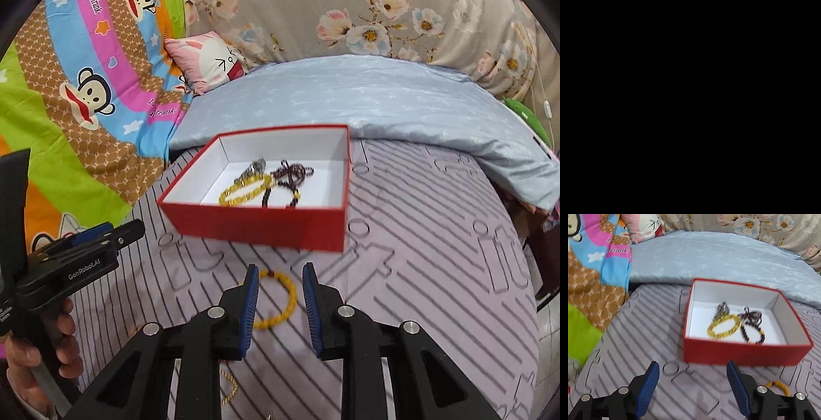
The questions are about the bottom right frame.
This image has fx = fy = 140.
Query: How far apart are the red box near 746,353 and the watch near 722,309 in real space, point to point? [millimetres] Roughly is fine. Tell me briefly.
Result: approx 141 mm
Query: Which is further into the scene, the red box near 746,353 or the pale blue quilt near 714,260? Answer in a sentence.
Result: It would be the pale blue quilt.
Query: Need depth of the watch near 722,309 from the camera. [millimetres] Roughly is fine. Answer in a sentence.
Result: I'd estimate 310 mm.
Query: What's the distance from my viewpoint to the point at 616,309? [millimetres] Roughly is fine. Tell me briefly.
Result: 339 mm from the camera.
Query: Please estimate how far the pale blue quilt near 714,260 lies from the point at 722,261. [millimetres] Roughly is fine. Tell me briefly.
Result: Around 30 mm.
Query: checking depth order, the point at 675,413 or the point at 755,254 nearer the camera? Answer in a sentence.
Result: I'd say the point at 675,413.
